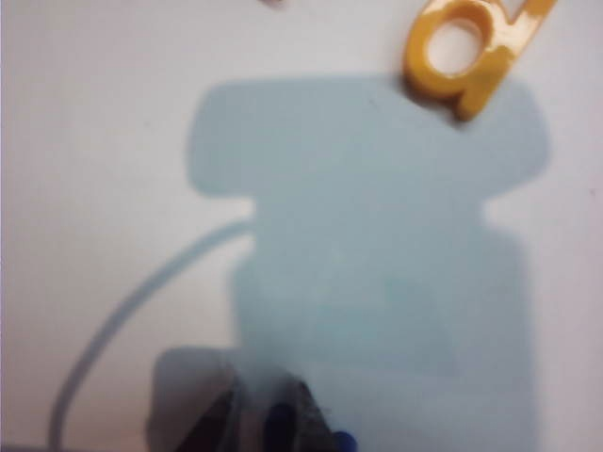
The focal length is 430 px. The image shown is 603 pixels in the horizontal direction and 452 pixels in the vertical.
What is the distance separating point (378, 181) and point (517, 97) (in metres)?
0.035

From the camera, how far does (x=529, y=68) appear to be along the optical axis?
94 millimetres

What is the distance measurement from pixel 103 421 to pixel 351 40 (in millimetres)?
111

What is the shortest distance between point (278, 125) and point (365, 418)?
0.072 meters

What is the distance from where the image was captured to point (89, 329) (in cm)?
10.9

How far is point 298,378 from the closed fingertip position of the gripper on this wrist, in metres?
0.010

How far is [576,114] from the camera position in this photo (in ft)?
0.305

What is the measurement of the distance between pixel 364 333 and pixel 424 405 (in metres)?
0.021

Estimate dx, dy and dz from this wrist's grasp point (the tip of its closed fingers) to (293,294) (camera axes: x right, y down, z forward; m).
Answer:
(0.006, -0.021, 0.006)

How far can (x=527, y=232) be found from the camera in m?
0.095

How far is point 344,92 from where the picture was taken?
9.9 centimetres

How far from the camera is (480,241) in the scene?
96 mm

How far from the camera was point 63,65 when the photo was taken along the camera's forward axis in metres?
0.108

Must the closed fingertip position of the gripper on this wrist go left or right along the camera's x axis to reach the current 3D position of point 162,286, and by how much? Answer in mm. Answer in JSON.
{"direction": "left", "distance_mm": 27}

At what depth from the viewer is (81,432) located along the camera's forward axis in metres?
0.110

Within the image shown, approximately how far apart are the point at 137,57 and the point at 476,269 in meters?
0.095

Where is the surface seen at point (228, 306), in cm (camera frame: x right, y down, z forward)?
(-1.9, 2.0, 10.4)

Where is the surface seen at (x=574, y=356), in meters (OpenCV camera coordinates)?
(0.059, 0.029, 0.095)

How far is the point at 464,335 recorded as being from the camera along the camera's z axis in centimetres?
9.7

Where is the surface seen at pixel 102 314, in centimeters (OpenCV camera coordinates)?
(-5.1, 2.2, 10.8)

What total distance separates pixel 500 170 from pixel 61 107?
107mm
